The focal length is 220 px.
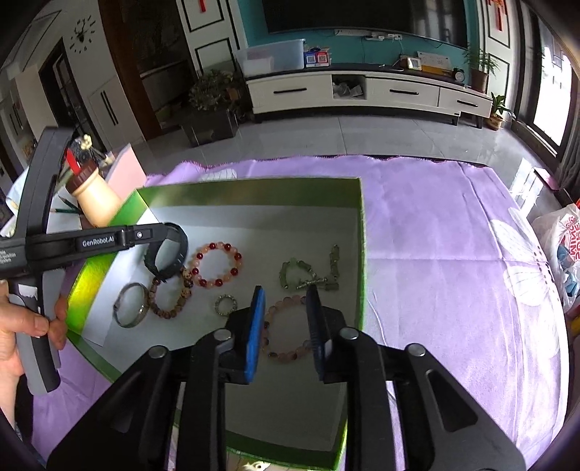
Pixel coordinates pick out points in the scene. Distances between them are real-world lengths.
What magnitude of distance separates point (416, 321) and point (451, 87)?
1.861m

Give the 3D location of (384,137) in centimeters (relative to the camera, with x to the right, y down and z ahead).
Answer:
(61.5, -62.1, 122.3)

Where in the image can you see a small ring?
(225, 305)

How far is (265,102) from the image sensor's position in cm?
141.8

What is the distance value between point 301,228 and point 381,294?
0.347ft

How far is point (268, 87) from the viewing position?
1326mm

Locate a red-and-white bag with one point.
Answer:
[565,250]

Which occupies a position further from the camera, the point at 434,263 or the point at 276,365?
the point at 434,263

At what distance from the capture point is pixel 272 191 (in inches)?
8.18

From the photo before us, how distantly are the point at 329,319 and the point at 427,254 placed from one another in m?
0.173

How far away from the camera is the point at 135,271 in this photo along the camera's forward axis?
24.4 centimetres

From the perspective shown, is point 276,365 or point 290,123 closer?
point 276,365

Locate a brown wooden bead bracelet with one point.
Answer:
(170, 296)

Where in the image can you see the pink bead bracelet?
(286, 329)

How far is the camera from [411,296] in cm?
17.6

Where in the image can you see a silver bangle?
(131, 305)

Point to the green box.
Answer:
(253, 190)

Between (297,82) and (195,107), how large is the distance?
2.820 ft

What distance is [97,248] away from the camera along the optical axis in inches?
4.40

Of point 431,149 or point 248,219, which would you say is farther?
point 431,149

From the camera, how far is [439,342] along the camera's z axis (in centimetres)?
14.3

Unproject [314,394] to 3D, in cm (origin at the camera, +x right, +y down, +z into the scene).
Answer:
(2.1, 12.1, 13.8)

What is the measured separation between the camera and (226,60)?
1373mm
